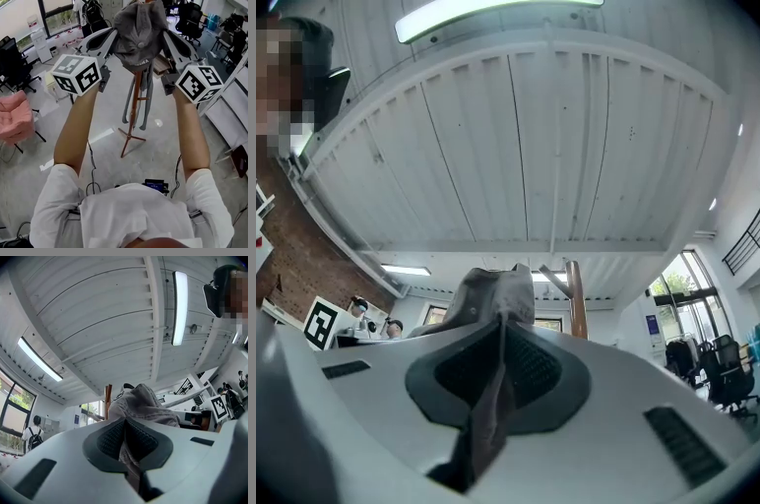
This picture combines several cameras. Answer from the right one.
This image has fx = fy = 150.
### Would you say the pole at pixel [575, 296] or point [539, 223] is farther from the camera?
Point [539, 223]

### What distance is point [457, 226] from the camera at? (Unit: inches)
75.8 inches

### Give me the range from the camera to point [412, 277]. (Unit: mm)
3462 millimeters

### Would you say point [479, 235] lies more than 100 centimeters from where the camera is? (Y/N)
Y

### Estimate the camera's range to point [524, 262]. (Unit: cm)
233.7 centimeters

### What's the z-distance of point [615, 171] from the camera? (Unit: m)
1.127 meters

